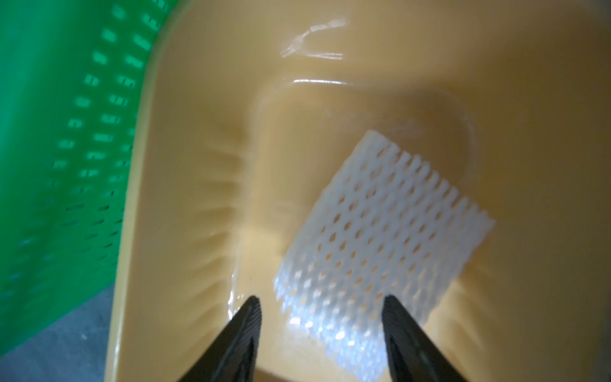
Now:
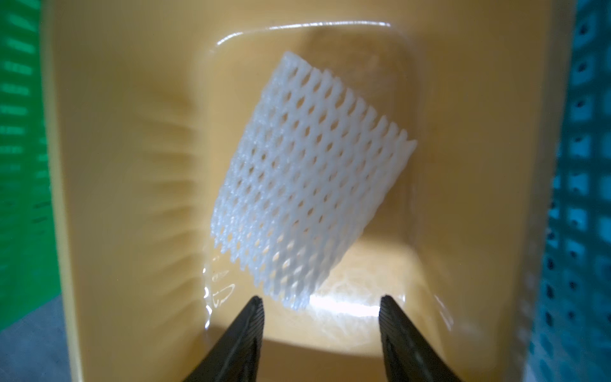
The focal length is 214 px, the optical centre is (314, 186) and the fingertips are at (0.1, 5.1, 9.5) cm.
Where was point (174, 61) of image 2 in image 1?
[242, 98]
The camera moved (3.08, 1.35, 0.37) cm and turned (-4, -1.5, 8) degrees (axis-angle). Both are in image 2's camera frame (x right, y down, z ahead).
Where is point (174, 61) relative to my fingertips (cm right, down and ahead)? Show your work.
Same point in image 1: (242, 98)
Lens distortion: small
Corrected for the turn = (242, 98) rotated by (4, 1.5, -8) degrees = (233, 92)
Shift in x = 233 − 174 = 59 px
Pixels from centre = 233 − 314 = -81 px
Depth = (focal length × move right − pixels from centre × move ahead) / shift = (214 × 3.08 − (-81) × 0.37) / 59 = (659.12 − (-29.97)) / 59 = 689.09 / 59 = 11.7 cm
Right of the camera ≈ -7.7 cm
Down from the camera ≈ -6.4 cm
Offset = (right, down, depth) − fingertips = (-7.7, -6.4, 11.7) − (0.1, 5.1, 9.5) = (-7.8, -11.5, 2.2) cm
Is that point where the fingertips would close? no
